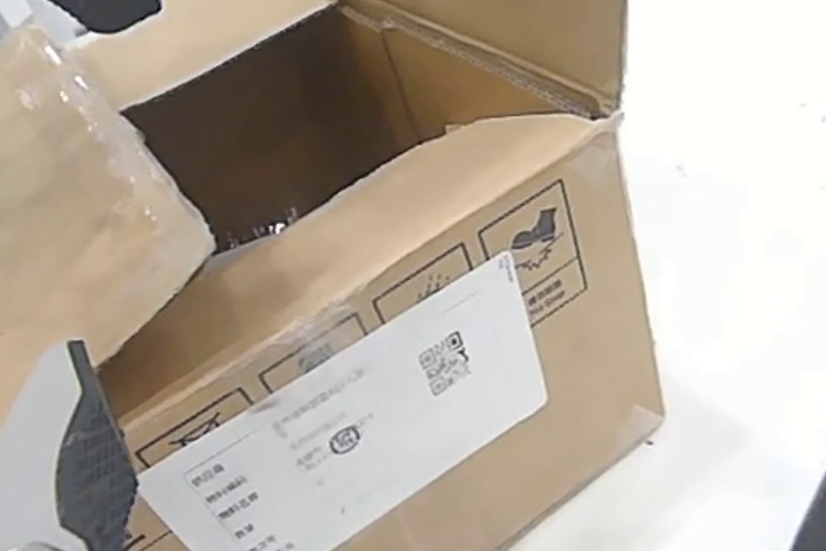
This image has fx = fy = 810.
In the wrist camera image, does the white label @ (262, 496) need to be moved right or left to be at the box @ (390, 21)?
right
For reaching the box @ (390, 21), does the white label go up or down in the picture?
up
